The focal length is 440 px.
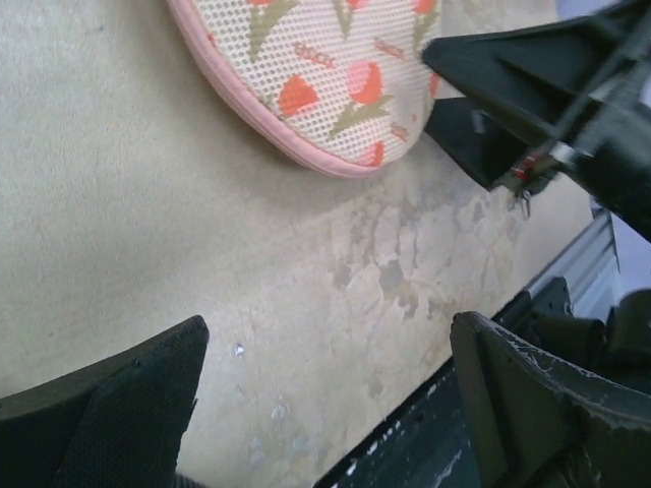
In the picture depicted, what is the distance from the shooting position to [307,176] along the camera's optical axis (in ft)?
0.855

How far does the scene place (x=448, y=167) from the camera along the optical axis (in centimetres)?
35.2

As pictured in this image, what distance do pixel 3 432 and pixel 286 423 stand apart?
198 mm

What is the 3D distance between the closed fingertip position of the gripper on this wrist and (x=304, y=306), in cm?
10.9

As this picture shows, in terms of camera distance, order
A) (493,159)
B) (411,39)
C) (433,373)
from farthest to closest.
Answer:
(433,373) → (493,159) → (411,39)

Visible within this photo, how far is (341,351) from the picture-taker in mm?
272

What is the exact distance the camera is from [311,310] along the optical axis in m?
0.259

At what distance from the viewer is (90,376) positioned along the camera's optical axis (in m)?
0.094

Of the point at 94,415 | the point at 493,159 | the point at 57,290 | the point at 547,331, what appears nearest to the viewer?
the point at 94,415

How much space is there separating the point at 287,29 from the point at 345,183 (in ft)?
0.347

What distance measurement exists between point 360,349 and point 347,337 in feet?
0.050

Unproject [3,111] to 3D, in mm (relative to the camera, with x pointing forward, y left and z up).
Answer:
(172, 120, 50)

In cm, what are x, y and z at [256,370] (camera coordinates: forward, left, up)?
(23.4, 3.6, -6.7)

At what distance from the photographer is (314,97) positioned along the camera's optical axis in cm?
20.6

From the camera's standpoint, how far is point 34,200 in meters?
0.176

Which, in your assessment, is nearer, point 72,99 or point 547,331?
point 72,99

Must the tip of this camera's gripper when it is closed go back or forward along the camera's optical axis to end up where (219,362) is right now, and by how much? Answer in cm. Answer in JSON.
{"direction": "forward", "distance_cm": 7.3}

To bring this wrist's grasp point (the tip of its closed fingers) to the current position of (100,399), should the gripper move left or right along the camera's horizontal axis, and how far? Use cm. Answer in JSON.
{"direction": "left", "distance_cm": 4.6}

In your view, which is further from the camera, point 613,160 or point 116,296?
point 613,160

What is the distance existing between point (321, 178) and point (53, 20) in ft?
0.476

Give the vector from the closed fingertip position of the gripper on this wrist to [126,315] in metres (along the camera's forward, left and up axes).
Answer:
(0.048, 0.090, -0.005)

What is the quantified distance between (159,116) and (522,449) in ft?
0.646

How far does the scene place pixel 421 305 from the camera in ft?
1.060

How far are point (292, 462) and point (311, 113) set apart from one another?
0.188 meters

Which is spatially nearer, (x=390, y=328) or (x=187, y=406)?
(x=187, y=406)

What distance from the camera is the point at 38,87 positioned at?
17.9 centimetres

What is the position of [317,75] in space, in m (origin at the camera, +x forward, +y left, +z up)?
(0.208, 0.003, 0.080)
